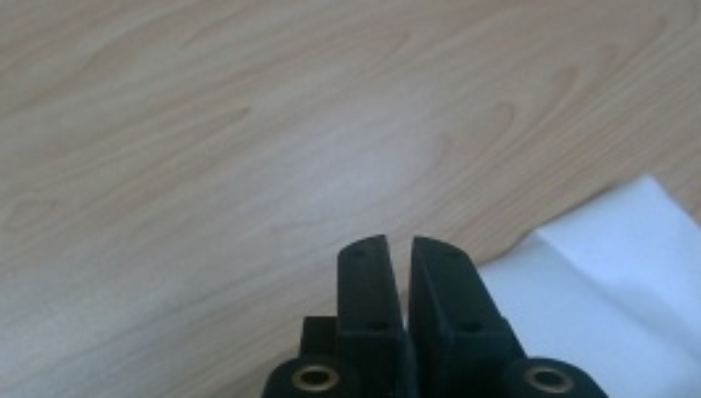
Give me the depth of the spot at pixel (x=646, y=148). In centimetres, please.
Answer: 29.6 centimetres
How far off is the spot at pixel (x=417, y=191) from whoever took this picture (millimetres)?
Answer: 260 millimetres
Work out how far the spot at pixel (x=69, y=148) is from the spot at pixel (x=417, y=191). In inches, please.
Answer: 5.9 inches
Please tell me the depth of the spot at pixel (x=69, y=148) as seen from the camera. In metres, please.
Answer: 0.241 metres
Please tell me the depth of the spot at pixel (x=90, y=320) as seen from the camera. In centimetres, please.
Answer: 20.7 centimetres
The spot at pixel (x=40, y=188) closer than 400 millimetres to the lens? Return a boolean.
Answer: true
